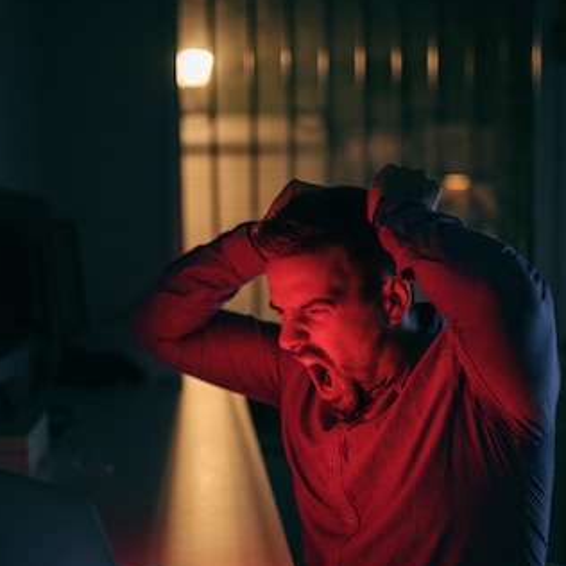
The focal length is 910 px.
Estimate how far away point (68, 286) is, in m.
2.826
